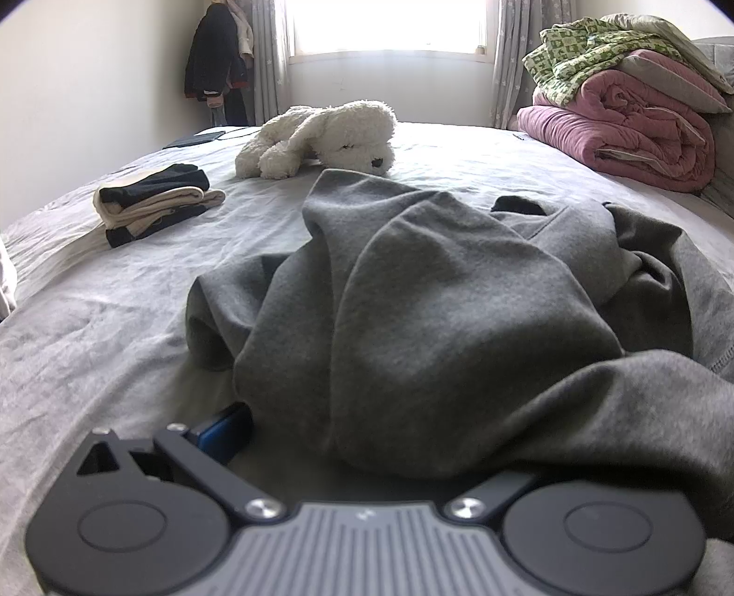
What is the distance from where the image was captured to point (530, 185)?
47.9 cm

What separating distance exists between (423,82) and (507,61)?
603mm

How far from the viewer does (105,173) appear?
1.444 meters

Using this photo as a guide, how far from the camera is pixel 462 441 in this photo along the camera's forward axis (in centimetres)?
8.2

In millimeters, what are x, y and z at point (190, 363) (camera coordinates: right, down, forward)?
(-93, 33, 165)

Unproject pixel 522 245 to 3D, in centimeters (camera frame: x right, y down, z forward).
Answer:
(5.9, -2.1, 12.3)

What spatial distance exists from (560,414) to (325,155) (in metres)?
0.490

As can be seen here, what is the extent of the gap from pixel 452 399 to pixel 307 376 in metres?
0.048

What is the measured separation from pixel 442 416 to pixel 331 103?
2.588 meters

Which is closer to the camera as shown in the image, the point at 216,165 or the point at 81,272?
the point at 81,272

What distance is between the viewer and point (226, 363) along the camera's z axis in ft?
0.541

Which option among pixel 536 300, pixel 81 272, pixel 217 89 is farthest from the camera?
pixel 217 89

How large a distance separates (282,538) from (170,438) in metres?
0.053

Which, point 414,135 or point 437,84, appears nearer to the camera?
point 414,135

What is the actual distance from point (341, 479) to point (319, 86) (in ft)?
8.601

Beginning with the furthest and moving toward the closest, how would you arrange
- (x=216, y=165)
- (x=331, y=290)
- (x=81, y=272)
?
(x=216, y=165) > (x=81, y=272) > (x=331, y=290)

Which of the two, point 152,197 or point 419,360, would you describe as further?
point 152,197

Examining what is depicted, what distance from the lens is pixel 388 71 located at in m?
2.055

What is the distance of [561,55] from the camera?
0.791 meters

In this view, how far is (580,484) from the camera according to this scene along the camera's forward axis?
60 millimetres

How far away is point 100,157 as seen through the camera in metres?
1.377

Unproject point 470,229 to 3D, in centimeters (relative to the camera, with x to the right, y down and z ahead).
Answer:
(4.1, -2.8, 13.3)

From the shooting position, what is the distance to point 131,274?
0.257m
